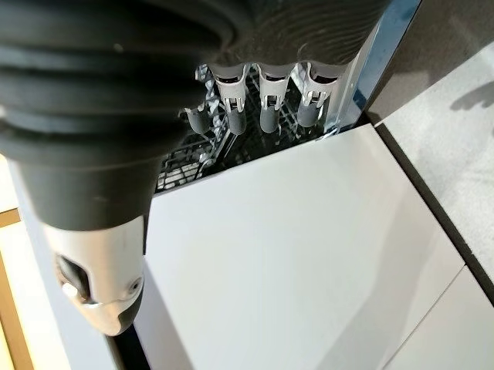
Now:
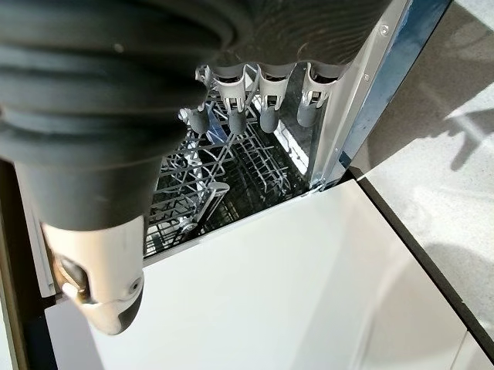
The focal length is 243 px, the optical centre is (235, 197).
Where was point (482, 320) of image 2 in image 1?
[482, 258]
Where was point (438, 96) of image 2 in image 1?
[468, 32]
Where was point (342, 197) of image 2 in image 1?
[357, 142]
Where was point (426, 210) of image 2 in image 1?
[441, 155]
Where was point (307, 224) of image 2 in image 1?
[320, 169]
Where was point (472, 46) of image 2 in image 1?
out of view
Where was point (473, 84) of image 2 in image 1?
out of view
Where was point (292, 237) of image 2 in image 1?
[305, 181]
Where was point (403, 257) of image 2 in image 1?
[411, 201]
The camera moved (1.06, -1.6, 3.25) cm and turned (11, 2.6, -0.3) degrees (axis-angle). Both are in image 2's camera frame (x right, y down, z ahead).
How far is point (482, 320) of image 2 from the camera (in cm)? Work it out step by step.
Match in image 1: (482, 258)
Lens distortion: small
Without the rotation = (482, 258) rotated by (-11, -2.6, 0.3) degrees = (476, 308)
Shift in y = 308 - 320 = -12 px
Pixels from centre = 308 - 197 = 111 px
Depth = (focal length * move down - pixels from centre * move ahead) / shift = (243 * (-1.6) - 111 * 3.25) / (-12) = (-388.8 - 360.75) / (-12) = -749.55 / (-12) = 62.5 cm
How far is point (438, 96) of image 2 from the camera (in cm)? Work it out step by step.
Match in image 1: (468, 32)
Lens distortion: too large to triangulate
Depth by eye ~ 54.2 cm
